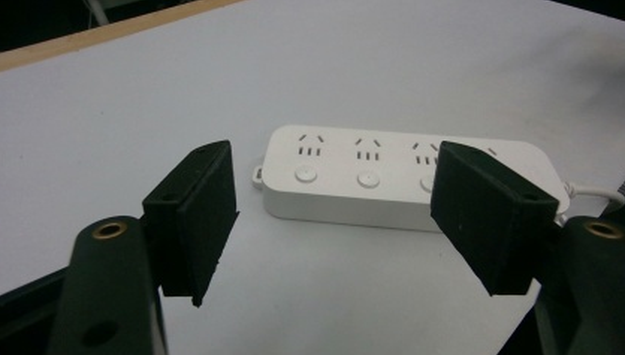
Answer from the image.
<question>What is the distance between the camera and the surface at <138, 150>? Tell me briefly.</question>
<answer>11.2 inches.</answer>
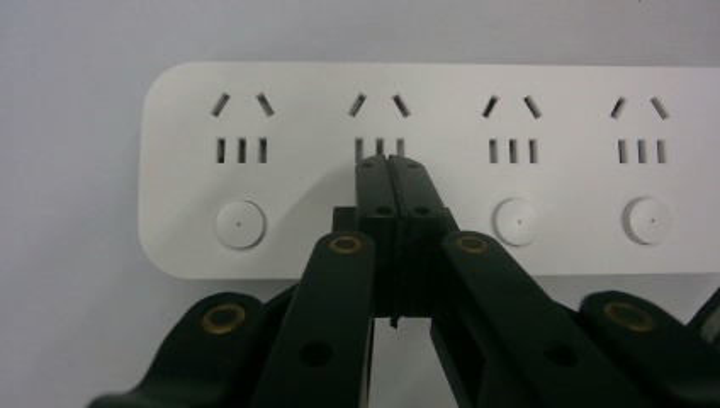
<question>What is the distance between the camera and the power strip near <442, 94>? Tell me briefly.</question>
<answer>4.6 inches.</answer>
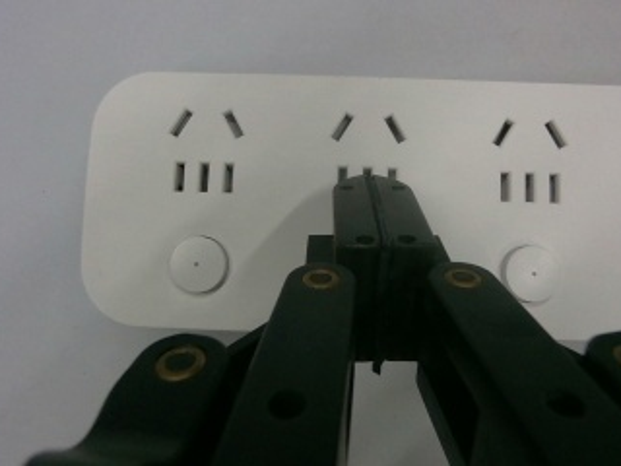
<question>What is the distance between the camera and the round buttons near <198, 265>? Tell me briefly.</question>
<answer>4.3 inches.</answer>
